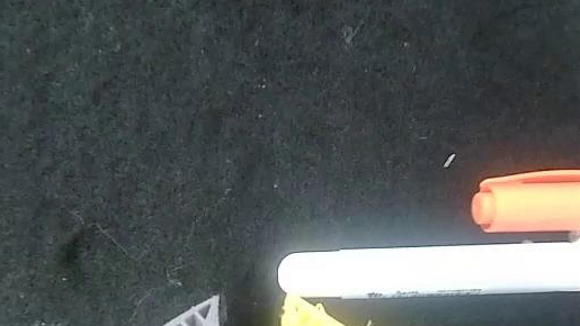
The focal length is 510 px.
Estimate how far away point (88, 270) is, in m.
0.166
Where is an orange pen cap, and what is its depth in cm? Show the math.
Pixel: (561, 202)
Endpoints: (560, 170), (560, 231)
Span in pixels = 231 - 170 = 61 px
Physical span ≈ 1.7 cm
Depth = focal length × physical span / span in pixels = 510 × 1.7 / 61 = 14.2 cm
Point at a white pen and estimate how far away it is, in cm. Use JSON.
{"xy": [460, 270], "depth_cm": 14.4}
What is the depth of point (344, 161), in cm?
17.2
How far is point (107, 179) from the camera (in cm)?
17.2
